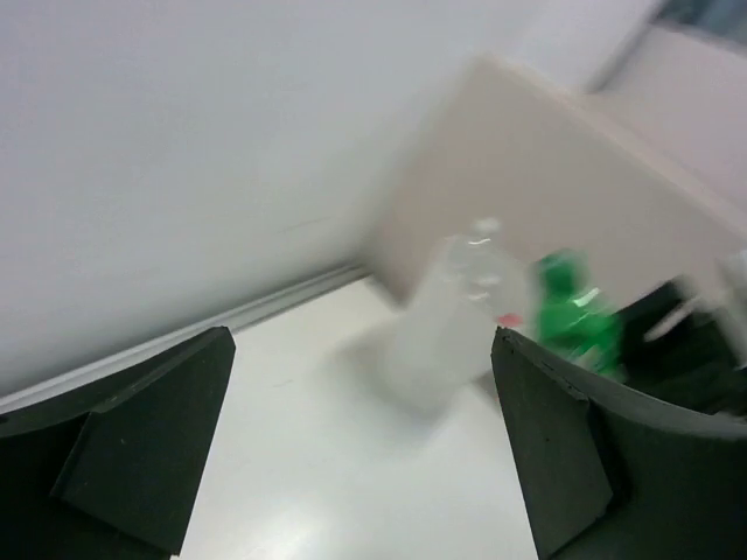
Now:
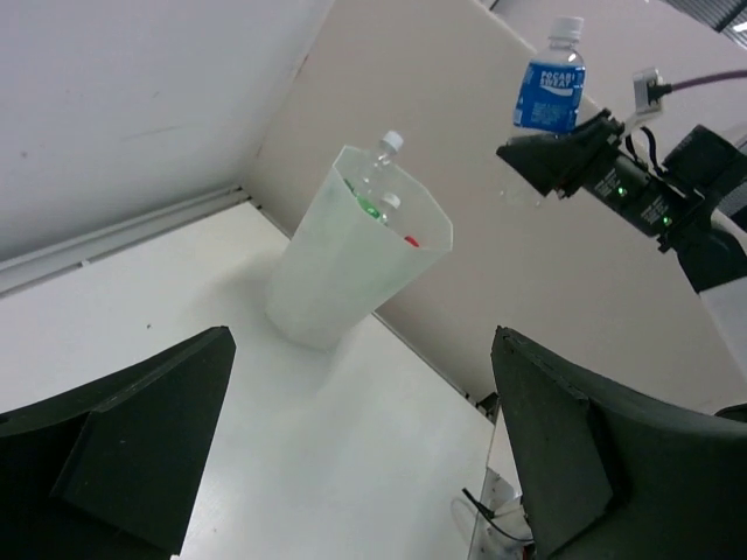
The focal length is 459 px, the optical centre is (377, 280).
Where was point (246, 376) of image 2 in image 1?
[362, 432]
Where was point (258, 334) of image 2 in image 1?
[372, 396]
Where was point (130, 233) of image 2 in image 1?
[272, 308]
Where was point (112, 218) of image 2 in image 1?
[260, 295]
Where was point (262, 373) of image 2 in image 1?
[374, 431]
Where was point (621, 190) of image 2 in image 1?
moved
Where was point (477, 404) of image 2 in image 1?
hidden
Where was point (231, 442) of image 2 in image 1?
[348, 490]
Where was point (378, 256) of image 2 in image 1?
[477, 331]
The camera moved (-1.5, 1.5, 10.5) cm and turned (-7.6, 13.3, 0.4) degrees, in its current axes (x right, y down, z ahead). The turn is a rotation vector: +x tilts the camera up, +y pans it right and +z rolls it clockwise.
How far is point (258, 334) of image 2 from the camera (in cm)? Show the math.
Match in image 1: (372, 396)
Lens distortion: small
Corrected for the turn = (372, 396) rotated by (7.6, -13.3, -0.4) degrees = (265, 336)
Shift in x = 265 - 258 = 7 px, too small to triangulate
Estimated depth ≈ 73.6 cm
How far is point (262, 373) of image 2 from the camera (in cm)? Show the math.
Match in image 1: (374, 431)
Lens distortion: small
Corrected for the turn = (374, 431) rotated by (7.6, -13.3, -0.4) degrees = (268, 369)
Shift in x = 268 - 262 = 6 px, too small to triangulate
Estimated depth ≈ 68.7 cm
